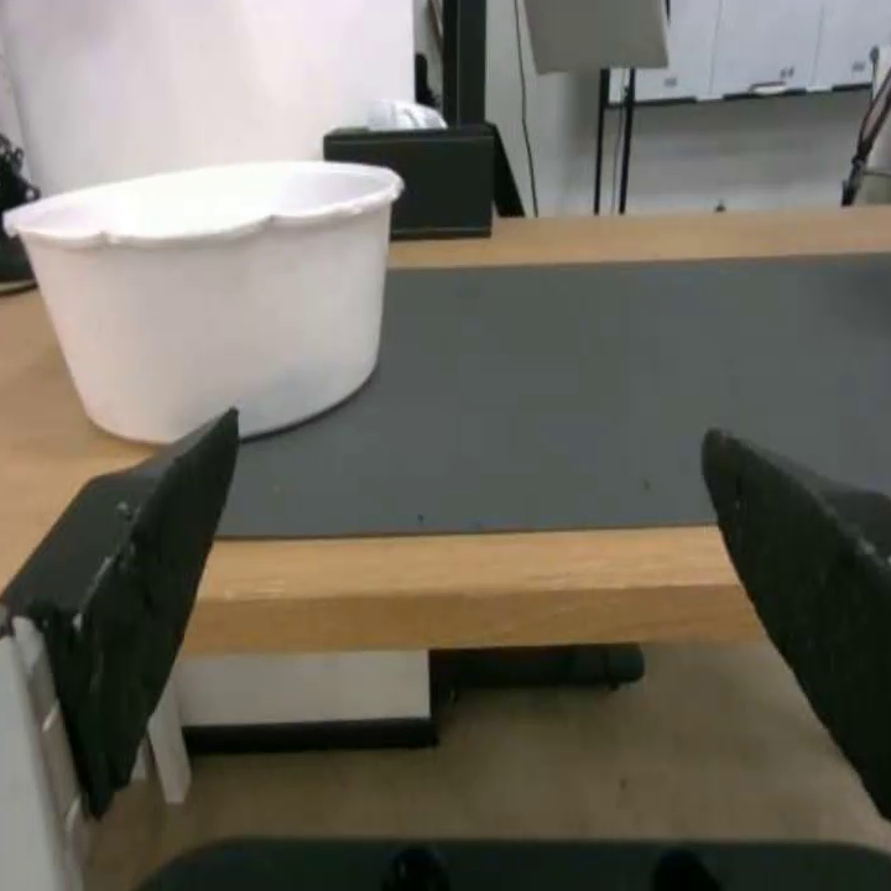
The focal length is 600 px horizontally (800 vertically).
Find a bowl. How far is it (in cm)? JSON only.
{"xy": [204, 291], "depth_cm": 29.7}
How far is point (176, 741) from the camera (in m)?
1.125
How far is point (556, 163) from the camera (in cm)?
294.0
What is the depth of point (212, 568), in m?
0.271
